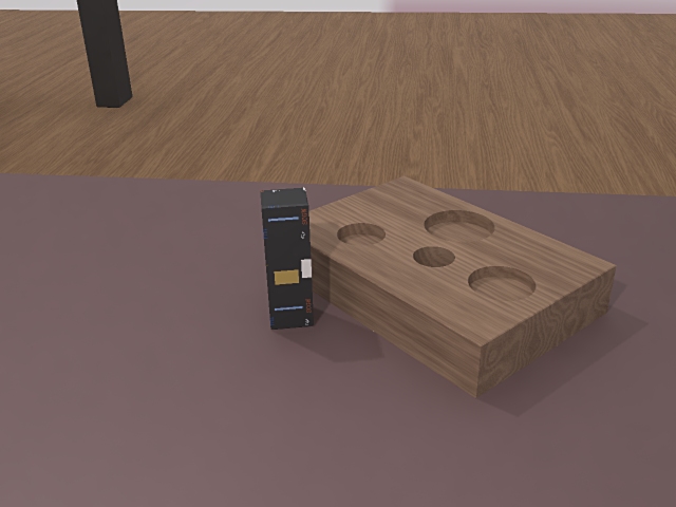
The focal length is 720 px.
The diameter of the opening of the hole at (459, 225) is 1.8 inches.
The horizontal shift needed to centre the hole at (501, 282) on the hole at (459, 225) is 2.8 inches.
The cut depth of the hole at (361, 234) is 0.3 inches.
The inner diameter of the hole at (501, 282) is 1.5 inches.
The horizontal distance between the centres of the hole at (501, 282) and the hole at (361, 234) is 3.8 inches.
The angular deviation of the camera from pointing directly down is 61°.
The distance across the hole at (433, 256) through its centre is 1.0 inches.
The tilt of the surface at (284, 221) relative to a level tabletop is 90°.
